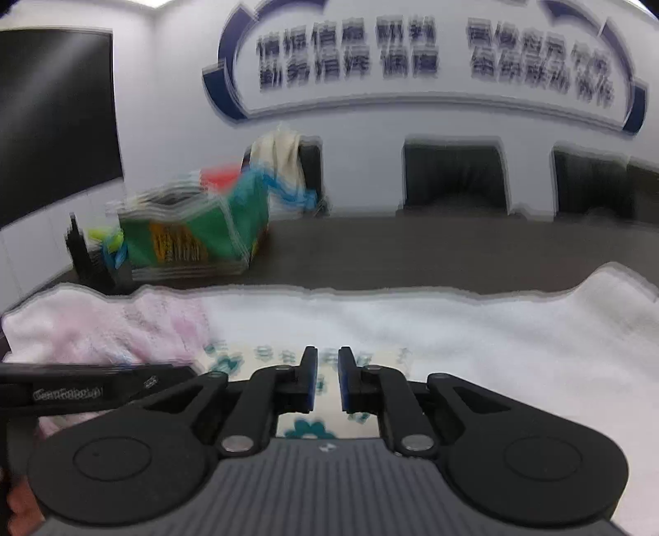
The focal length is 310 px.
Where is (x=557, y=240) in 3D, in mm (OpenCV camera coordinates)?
(464, -78, 496)

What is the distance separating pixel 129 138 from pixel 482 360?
9.113 ft

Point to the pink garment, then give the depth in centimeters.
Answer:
[103, 326], 26.5 centimeters

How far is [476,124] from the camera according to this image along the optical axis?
1821 millimetres

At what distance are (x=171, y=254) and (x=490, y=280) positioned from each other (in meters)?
0.536

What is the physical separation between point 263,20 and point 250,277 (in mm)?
2432

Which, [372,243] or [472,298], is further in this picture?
[372,243]

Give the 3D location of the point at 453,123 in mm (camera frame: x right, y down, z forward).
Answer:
(880, -1116, 1862)

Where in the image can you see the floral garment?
(264, 359)

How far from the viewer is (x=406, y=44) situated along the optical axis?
1.673 meters

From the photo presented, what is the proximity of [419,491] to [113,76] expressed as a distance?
2933mm

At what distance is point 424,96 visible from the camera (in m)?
1.827

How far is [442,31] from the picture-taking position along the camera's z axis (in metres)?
1.550

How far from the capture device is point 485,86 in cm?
167.5

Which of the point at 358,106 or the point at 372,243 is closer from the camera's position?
the point at 372,243

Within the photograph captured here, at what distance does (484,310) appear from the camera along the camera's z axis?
0.312m

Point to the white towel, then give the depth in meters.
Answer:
(494, 338), 0.271 meters

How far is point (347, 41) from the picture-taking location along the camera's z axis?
174.5cm

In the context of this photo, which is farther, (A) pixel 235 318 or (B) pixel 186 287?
(B) pixel 186 287

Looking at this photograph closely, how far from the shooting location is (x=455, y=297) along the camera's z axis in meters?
0.343
